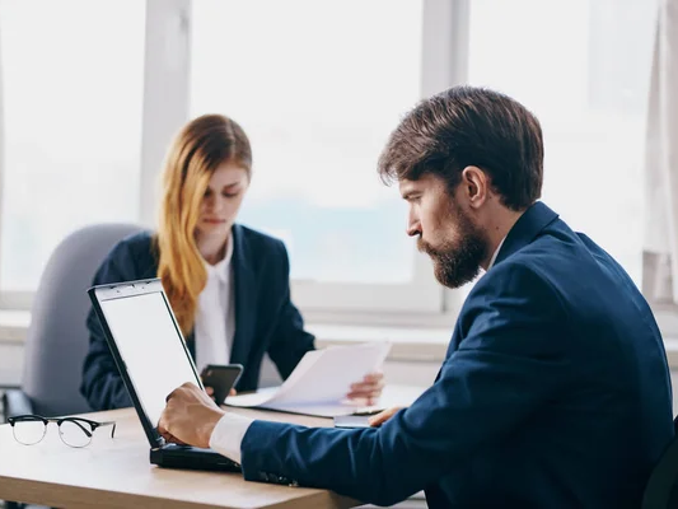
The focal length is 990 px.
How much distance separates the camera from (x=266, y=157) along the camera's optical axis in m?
3.20

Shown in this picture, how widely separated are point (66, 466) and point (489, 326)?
24.1 inches

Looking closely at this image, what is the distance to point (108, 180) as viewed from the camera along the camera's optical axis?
10.9 ft

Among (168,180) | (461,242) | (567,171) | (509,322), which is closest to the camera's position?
(509,322)

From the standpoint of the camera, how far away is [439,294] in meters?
3.15

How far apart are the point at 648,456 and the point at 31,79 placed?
2682 millimetres

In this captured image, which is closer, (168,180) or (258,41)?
(168,180)

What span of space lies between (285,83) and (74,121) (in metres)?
0.73

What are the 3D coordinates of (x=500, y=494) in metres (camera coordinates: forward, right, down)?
(1.24, 0.20, 0.30)

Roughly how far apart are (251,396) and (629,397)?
40.2 inches

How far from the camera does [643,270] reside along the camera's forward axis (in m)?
2.90

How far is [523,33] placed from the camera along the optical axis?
3.09 meters

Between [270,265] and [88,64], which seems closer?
[270,265]

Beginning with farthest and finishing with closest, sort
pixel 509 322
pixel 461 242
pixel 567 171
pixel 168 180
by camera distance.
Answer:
pixel 567 171 → pixel 168 180 → pixel 461 242 → pixel 509 322

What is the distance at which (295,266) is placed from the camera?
3217 mm

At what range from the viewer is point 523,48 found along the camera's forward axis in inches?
122

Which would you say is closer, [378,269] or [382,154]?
[382,154]

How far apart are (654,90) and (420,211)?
5.48 feet

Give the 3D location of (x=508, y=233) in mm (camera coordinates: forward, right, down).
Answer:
(1399, 240, -30)

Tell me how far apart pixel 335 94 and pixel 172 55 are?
22.2 inches

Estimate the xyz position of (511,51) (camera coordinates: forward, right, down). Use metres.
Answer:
(3.10, 0.54, -0.64)

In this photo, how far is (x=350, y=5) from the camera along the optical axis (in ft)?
10.4

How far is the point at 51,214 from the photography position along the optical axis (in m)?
3.33
